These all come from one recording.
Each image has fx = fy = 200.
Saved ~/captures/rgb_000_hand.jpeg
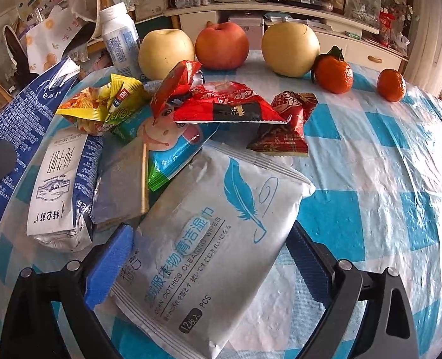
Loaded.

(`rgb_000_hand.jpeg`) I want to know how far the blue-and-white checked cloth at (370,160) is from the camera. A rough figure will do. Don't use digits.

one hundred forty-three millimetres

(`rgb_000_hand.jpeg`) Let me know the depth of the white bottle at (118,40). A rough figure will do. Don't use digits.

one hundred eighty-seven millimetres

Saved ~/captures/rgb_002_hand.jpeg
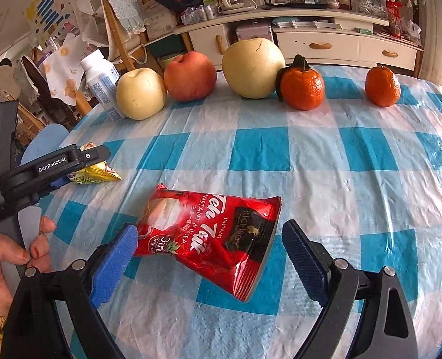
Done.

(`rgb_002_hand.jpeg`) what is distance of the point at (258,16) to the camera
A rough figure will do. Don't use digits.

eight hundred thirty-three millimetres

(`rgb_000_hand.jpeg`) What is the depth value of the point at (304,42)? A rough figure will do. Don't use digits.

one hundred seventy-five millimetres

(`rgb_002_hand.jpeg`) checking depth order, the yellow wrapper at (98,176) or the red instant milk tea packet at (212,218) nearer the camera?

the red instant milk tea packet

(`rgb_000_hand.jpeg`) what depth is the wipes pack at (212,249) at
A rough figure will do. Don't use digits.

ninety-seven millimetres

